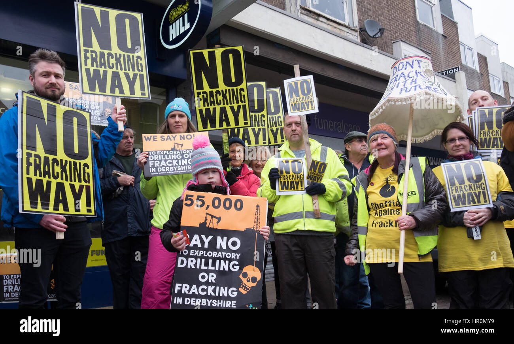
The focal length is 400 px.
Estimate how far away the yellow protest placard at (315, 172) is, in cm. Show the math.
Opposite edges: (319, 161), (313, 181)
True span ≈ 19.9 cm
Span in pixels = √((319 − 313)² + (181 − 161)²) = 21 px
Distance from the camera = focal length × true span ÷ span in pixels = 400 × 19.9 ÷ 21 = 379.0 cm
